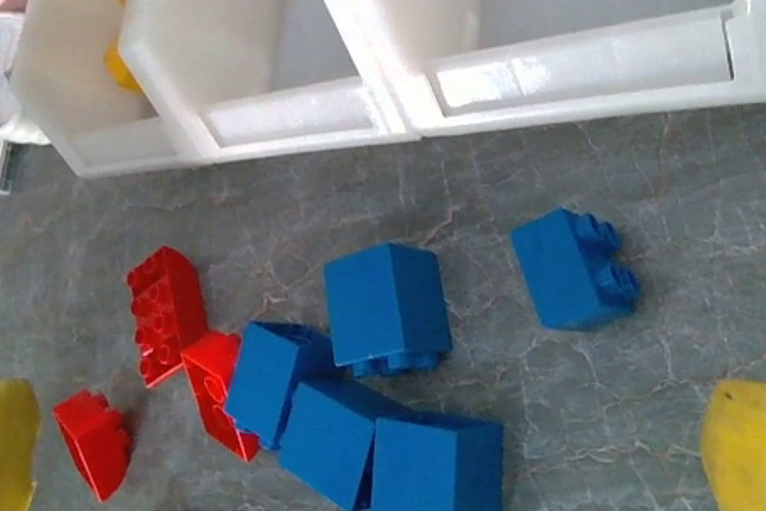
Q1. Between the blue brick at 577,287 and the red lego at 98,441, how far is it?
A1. Around 0.265 m

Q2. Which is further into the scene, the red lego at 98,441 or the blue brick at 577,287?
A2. The red lego

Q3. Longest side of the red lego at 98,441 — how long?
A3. Around 0.054 m

